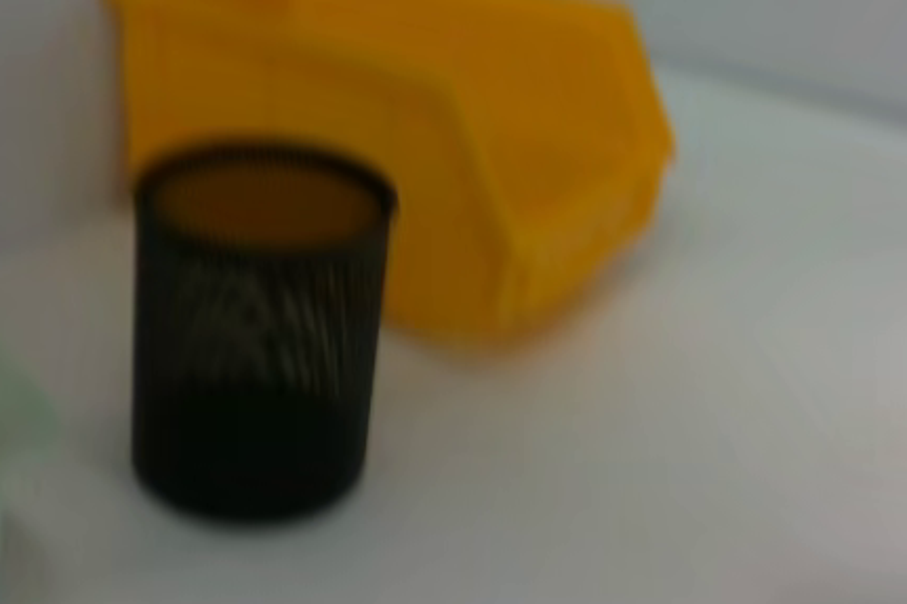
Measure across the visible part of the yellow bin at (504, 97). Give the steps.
True size ≈ 23.1 cm
Opposite edges: (126, 79), (655, 201)
Apparent size = sqrt((655 - 126)^2 + (201 - 79)^2) = 543 px
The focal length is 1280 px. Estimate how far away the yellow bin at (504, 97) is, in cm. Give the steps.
Depth = focal length * true size / apparent size = 1280 * 23.1 / 543 = 54.5 cm
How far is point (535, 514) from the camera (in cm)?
39.8
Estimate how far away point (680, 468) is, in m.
0.42
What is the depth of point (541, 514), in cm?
39.8
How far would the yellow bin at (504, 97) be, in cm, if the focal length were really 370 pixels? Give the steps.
Depth = focal length * true size / apparent size = 370 * 23.1 / 543 = 15.7 cm
